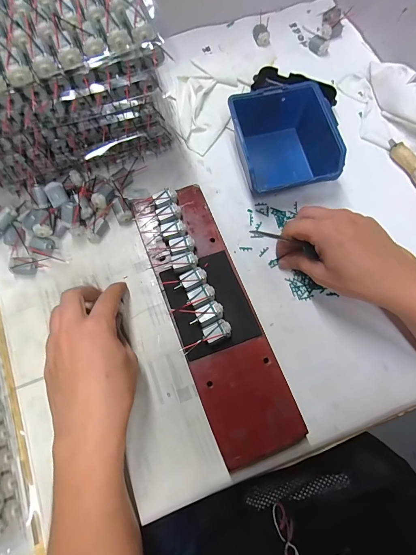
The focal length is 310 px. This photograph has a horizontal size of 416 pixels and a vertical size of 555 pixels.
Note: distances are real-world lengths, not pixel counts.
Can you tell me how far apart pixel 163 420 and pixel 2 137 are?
12.91 inches

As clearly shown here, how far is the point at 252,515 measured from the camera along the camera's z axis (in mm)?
359

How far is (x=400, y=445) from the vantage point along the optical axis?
104.5cm

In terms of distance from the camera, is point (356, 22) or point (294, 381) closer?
point (294, 381)

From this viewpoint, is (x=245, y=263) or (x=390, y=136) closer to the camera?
(x=245, y=263)

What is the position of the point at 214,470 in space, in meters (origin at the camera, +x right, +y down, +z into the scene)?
(0.006, 0.187, 0.305)

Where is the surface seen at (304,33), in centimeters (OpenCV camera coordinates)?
(14.8, -37.4, 48.2)

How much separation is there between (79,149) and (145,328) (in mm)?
219

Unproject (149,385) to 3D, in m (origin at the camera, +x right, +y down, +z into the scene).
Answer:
(-0.061, 0.113, 0.329)

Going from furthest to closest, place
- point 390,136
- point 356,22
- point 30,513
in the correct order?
point 356,22 → point 390,136 → point 30,513

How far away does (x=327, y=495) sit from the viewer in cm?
34.0

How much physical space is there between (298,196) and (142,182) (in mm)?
200

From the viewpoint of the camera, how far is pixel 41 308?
35.4 cm

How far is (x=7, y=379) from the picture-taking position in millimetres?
326

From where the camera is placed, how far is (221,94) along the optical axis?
17.56 inches

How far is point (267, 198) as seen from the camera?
0.400 meters

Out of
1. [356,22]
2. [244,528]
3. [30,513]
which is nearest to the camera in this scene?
[30,513]

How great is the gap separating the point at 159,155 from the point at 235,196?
0.385 feet

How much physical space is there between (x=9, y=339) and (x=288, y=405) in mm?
299

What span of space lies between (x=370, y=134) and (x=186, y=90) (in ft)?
0.848

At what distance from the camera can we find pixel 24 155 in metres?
0.343

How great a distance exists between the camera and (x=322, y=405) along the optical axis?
0.325 m

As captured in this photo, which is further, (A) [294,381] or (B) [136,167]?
(B) [136,167]
